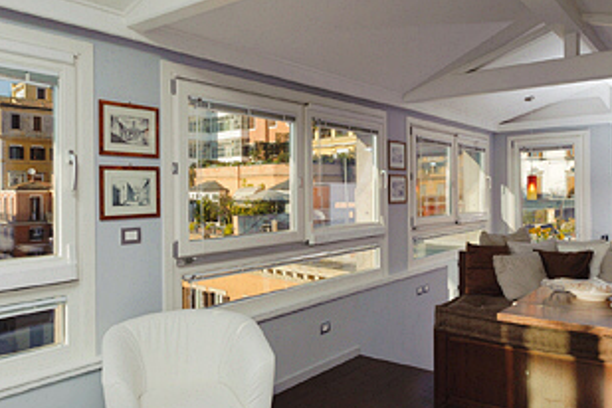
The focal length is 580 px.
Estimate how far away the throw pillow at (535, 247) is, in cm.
446.3
